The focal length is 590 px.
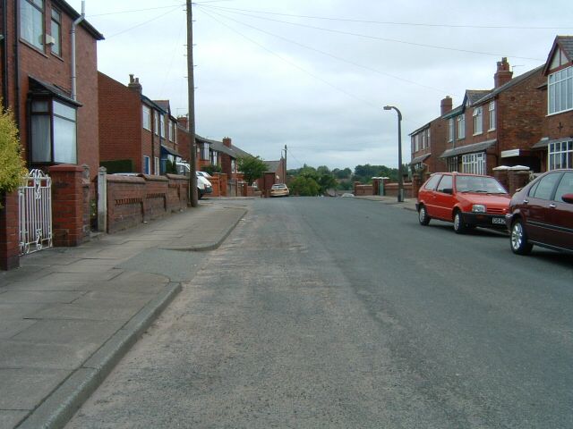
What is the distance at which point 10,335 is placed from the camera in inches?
218

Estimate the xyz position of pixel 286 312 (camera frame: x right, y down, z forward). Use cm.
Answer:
(-1, 115, 692)

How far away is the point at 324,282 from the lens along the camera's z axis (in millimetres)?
8695

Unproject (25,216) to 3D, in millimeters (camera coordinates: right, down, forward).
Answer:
(-4471, 38, 10148)

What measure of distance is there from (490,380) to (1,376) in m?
3.74

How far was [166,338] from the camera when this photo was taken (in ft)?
19.5

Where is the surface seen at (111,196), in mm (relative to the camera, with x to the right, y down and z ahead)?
(-4220, -443, 14281)

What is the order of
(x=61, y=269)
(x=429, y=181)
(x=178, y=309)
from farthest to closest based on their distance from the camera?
(x=429, y=181), (x=61, y=269), (x=178, y=309)

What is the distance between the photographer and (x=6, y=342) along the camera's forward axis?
5.31 meters

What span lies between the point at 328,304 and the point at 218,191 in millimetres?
40647

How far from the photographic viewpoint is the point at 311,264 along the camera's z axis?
1045 cm

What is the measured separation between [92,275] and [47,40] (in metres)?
12.2

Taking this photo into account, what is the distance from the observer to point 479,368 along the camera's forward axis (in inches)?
193

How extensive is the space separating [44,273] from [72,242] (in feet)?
9.22

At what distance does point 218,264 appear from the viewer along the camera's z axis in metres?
10.7

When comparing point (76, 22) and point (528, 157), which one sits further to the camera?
point (528, 157)

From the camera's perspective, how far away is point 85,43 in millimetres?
22281

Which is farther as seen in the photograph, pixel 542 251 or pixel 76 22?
pixel 76 22

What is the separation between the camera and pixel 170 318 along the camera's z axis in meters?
6.72

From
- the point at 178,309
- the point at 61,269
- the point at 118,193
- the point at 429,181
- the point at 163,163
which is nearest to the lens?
the point at 178,309

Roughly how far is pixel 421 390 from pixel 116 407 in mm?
2232

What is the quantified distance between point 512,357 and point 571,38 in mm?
23369

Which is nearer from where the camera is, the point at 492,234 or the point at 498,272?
the point at 498,272
